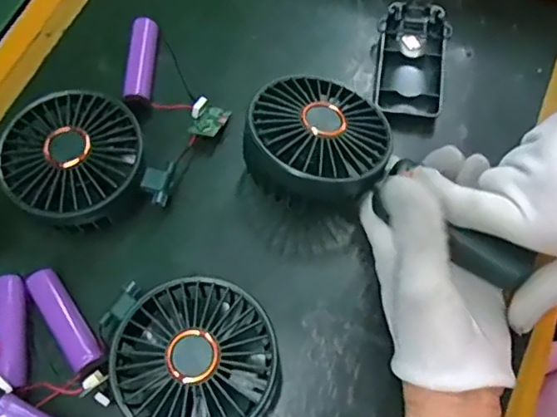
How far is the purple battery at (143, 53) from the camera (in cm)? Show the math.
Opposite edges: (146, 17), (137, 96)
Actual size ≈ 5.8 cm
Size in pixels = √((146 - 137)² + (96 - 17)²) = 80 px
Focal length ≈ 560 px
Depth = focal length × actual size / size in pixels = 560 × 5.8 / 80 = 40.6 cm
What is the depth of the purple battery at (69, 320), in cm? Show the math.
Opposite edges: (36, 271), (89, 364)
Actual size ≈ 6.4 cm
Size in pixels = √((89 - 36)² + (364 - 271)²) = 107 px
Depth = focal length × actual size / size in pixels = 560 × 6.4 / 107 = 33.5 cm
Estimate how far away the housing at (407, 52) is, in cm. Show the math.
Opposite edges: (418, 4), (405, 115)
Actual size ≈ 8.2 cm
Size in pixels = √((418 - 405)² + (115 - 4)²) = 112 px
Depth = focal length × actual size / size in pixels = 560 × 8.2 / 112 = 41.0 cm
